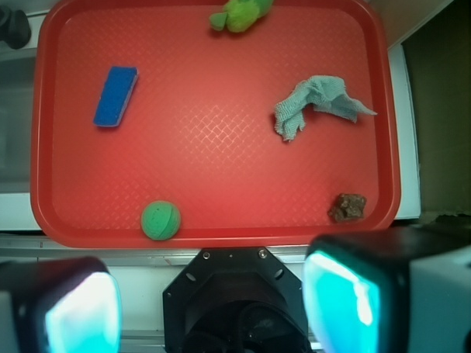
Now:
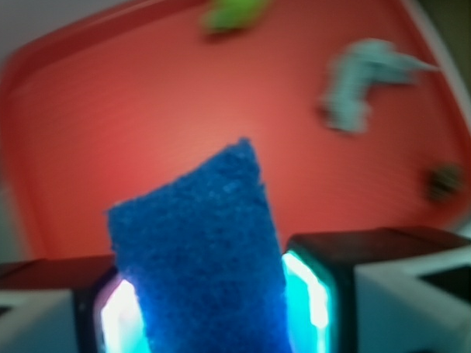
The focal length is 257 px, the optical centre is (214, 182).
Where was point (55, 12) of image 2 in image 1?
out of view
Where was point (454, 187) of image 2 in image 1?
[351, 213]
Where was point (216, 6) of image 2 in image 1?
[223, 11]
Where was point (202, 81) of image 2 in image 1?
[193, 63]
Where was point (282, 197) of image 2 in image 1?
[215, 168]
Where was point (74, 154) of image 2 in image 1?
[82, 80]
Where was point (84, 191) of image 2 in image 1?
[79, 109]
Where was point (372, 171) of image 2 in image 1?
[292, 177]
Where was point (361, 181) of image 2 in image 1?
[280, 181]
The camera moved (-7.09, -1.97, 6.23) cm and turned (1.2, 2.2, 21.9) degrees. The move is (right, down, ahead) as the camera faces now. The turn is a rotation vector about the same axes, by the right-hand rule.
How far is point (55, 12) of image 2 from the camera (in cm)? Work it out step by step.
In image 1: out of view, so can't triangulate
Depth by eye ≈ 21.6 cm
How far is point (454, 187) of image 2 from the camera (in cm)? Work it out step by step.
In image 1: (351, 213)
Lens distortion: too large to triangulate
Depth by eye ≈ 19.9 cm
